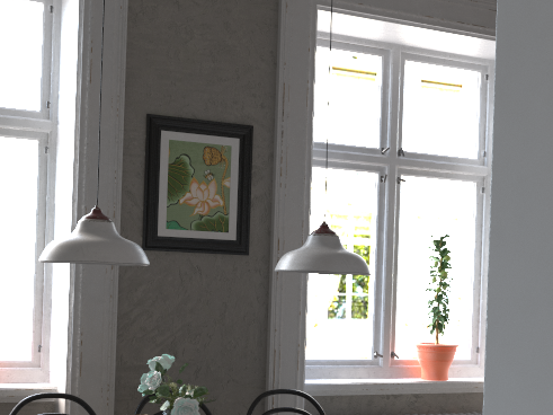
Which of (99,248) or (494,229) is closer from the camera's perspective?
(494,229)

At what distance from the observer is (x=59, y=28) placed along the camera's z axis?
486 centimetres

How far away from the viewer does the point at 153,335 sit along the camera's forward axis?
457 centimetres

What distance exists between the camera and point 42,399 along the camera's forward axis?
454 centimetres

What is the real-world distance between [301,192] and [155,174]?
0.73 m

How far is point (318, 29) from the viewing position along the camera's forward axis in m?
5.39

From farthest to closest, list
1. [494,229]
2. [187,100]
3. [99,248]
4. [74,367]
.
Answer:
[187,100] → [74,367] → [99,248] → [494,229]

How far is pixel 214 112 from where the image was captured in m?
4.76

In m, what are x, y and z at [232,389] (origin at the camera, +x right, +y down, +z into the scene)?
(-0.21, 0.86, 4.71)

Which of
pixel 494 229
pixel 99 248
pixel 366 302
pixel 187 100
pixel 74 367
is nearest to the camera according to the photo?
pixel 494 229

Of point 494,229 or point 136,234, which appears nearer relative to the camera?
point 494,229

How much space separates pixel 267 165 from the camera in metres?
4.85

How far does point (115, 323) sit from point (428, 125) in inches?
238

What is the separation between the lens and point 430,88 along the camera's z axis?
9955 mm

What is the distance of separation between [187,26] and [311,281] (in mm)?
4876

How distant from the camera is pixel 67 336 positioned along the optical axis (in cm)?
442

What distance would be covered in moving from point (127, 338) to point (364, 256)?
5245 mm

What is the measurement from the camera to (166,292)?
15.1 ft

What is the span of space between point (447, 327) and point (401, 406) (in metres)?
4.68

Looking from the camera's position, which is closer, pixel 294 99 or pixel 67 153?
pixel 67 153

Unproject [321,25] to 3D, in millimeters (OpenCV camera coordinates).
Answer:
(238, -946, 5298)

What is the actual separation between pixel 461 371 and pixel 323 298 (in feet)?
12.2

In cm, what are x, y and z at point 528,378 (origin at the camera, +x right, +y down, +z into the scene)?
(36, 24, 137)
